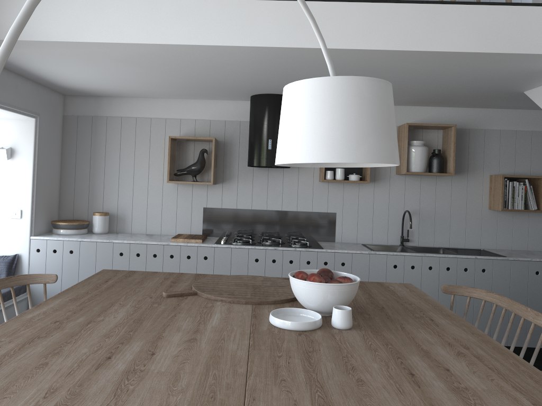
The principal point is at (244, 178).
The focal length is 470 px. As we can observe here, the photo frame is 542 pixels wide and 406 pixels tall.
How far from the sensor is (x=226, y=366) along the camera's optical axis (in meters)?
1.44

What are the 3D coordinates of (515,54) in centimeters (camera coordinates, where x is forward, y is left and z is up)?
(281, -163, 75)

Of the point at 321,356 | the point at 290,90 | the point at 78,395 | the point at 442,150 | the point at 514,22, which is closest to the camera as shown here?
the point at 78,395

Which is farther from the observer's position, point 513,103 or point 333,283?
point 513,103

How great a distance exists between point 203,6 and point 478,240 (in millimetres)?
3554

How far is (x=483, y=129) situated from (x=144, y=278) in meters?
3.72

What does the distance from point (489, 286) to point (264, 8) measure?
10.1ft

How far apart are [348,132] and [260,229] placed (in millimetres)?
3290

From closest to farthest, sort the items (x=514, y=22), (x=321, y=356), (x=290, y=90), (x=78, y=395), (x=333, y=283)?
(x=78, y=395) < (x=321, y=356) < (x=290, y=90) < (x=333, y=283) < (x=514, y=22)

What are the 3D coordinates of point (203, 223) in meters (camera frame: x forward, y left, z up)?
(4.76, 0.41, -0.46)

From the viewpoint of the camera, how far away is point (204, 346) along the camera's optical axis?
5.24ft

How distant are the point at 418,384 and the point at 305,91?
3.18ft

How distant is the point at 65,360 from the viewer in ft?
4.69

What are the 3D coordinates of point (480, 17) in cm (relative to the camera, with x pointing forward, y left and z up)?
(280, -141, 96)

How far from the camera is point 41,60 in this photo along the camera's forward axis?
340 cm

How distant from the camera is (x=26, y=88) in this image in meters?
4.07

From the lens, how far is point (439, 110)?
469 cm

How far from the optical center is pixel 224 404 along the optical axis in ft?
3.89

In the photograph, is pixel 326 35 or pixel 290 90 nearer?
pixel 290 90

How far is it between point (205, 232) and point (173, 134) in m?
1.06

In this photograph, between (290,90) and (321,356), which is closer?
(321,356)

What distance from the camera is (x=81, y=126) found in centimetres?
483

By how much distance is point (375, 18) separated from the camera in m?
2.83
